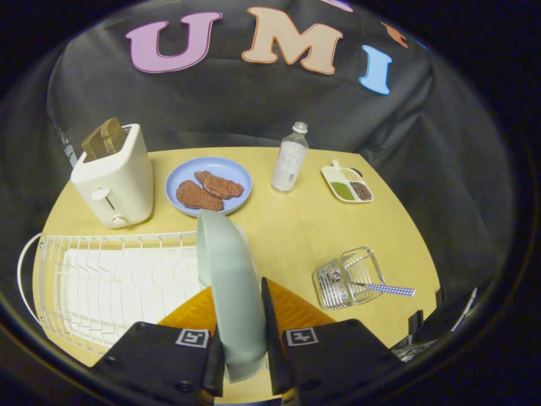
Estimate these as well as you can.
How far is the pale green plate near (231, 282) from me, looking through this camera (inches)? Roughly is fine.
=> The depth is 3 inches.
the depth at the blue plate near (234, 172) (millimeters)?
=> The depth is 462 millimeters.
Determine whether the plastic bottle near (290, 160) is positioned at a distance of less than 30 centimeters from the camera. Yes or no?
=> No
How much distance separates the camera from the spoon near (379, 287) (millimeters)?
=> The camera is 217 millimeters from the spoon near (379, 287).
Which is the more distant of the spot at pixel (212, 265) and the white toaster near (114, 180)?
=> It would be the white toaster near (114, 180).
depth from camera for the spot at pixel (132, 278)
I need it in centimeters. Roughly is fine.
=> The spot at pixel (132, 278) sits about 23 centimeters away.
